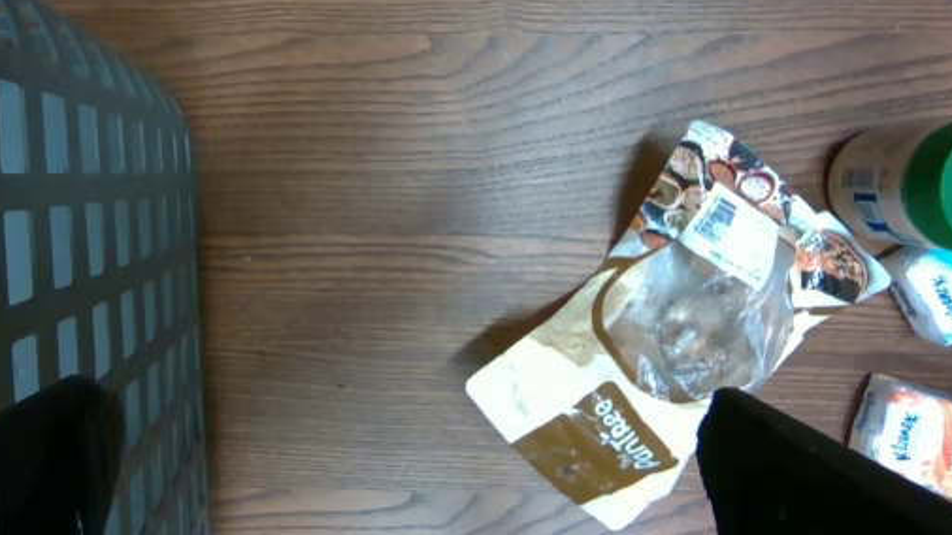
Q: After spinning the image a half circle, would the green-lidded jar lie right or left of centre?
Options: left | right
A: left
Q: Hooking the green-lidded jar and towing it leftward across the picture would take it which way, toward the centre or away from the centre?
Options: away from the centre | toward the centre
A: toward the centre
